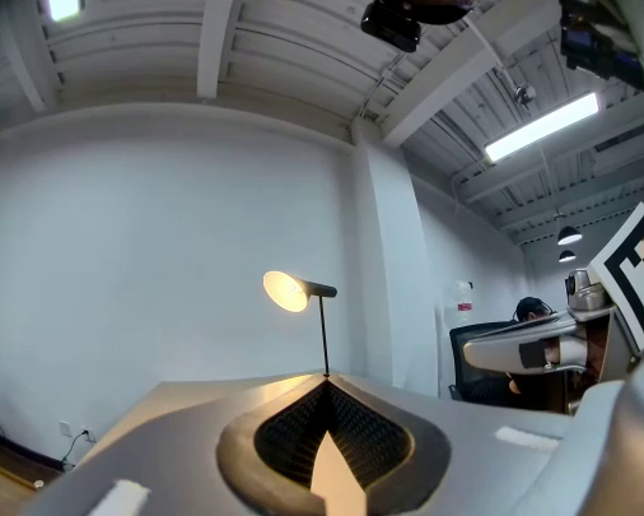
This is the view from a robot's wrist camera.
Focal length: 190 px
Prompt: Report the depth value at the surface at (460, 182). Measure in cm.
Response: 265 cm

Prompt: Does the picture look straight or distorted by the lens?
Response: It looks distorted, with a wide-angle lens bending straight lines into curves.

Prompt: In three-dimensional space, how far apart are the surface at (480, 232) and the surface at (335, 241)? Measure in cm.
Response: 304 cm

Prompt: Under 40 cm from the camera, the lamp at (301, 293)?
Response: nope

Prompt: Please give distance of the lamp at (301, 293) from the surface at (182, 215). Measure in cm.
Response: 99 cm

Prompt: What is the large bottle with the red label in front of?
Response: A white wall

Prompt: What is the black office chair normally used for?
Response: It is used for sitting on, usually at a desk.

